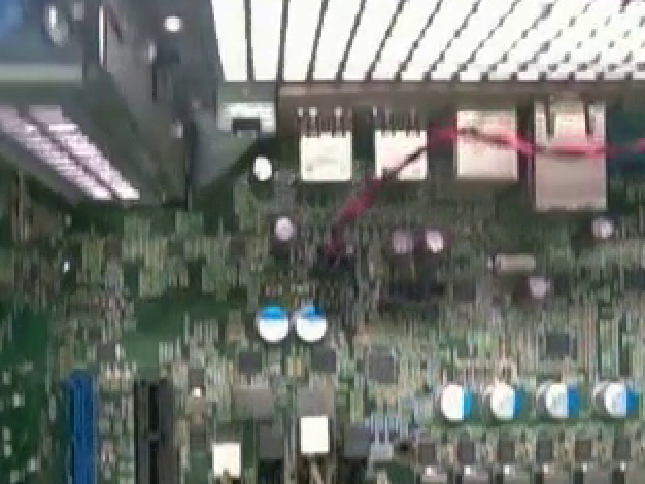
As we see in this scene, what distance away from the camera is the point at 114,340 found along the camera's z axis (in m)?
0.205

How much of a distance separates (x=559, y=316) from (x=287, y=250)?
0.238 ft

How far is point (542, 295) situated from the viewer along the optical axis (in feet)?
0.671

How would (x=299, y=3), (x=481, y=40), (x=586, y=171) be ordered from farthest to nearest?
1. (x=586, y=171)
2. (x=481, y=40)
3. (x=299, y=3)

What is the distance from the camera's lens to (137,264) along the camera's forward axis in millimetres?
207

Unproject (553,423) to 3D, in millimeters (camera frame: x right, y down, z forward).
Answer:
(59, 47, 210)

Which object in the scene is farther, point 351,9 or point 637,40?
point 637,40

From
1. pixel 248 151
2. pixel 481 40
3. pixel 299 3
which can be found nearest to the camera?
pixel 299 3

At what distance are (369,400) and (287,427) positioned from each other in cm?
2.3

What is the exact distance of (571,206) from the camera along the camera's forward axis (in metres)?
0.186

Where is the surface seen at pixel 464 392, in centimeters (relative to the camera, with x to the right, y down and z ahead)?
(3.5, 3.8, 20.3)

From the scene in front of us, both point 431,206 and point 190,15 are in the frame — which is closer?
point 190,15

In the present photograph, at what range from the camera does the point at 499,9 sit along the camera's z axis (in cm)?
13.9

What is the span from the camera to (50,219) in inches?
7.02

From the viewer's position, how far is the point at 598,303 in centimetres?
21.5

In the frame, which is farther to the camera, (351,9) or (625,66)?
(625,66)

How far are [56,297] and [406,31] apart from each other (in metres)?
0.097

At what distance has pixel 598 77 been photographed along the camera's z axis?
0.181 meters

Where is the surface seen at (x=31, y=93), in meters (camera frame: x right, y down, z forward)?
(-0.038, -0.019, 0.107)

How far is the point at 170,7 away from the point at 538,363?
0.434 ft

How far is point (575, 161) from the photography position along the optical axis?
0.187 metres

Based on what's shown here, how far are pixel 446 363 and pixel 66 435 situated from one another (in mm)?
96
